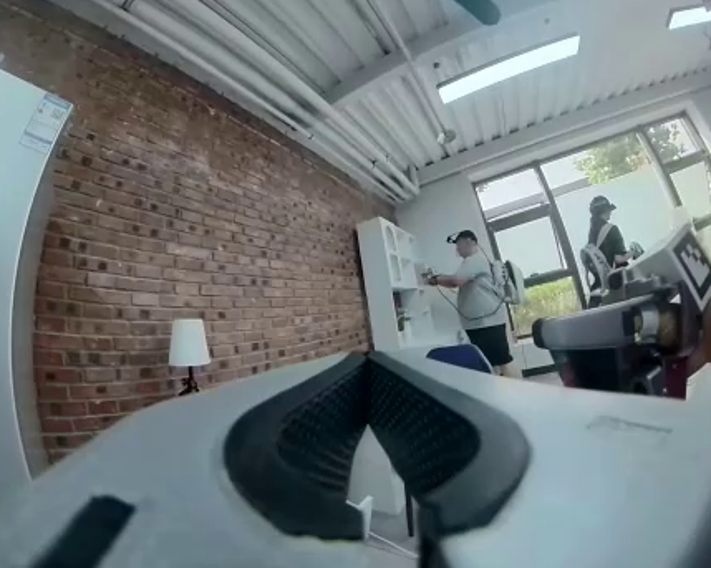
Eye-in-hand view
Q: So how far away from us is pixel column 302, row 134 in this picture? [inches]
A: Roughly 72.7 inches
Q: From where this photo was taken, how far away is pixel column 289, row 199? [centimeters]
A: Roughly 169.9 centimeters
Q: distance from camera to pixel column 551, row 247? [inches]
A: Roughly 106.5 inches
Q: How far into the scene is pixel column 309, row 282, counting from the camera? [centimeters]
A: Roughly 174.5 centimeters
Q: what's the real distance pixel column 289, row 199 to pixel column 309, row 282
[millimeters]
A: Roughly 618 millimeters
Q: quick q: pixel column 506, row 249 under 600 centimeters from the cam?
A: Yes
